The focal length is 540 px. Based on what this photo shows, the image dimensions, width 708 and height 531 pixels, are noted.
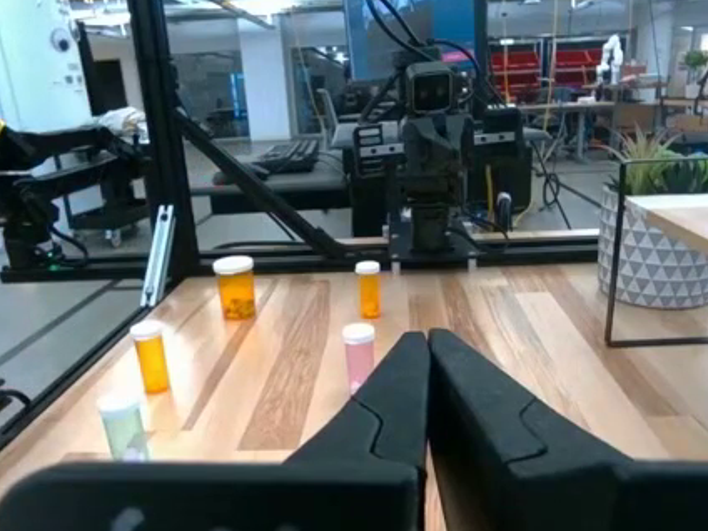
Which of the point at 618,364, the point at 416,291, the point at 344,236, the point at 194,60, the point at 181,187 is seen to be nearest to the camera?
the point at 618,364

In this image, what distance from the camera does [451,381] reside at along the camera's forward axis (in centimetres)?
8.2

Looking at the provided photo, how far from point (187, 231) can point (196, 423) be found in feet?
1.35

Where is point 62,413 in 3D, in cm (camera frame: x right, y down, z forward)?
(-25.0, 12.7, 47.7)

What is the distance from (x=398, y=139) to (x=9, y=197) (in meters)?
0.56

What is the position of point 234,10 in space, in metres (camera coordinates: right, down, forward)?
(-0.832, -1.788, 3.823)

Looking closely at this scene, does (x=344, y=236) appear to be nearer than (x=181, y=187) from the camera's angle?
No

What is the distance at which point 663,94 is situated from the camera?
13.320 ft

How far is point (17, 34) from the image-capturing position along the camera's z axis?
11.304 ft

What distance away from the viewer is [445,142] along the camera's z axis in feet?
1.79

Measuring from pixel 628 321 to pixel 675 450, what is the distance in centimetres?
22.4

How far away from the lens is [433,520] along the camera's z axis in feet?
1.08

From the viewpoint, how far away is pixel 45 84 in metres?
3.58

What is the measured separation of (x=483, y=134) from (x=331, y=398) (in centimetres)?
33.3

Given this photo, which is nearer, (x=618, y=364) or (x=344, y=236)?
(x=618, y=364)

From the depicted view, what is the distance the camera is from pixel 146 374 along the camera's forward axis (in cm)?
49.9

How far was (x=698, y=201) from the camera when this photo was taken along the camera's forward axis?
0.45 metres

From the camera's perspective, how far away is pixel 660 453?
1.214 feet

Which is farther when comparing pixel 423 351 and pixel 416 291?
pixel 416 291

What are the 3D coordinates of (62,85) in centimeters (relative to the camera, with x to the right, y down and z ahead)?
(-191.8, -118.6, 364.3)

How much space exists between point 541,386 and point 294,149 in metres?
1.12

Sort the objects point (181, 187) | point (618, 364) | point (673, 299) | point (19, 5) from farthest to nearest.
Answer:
1. point (19, 5)
2. point (181, 187)
3. point (673, 299)
4. point (618, 364)

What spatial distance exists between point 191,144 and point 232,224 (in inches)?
15.06
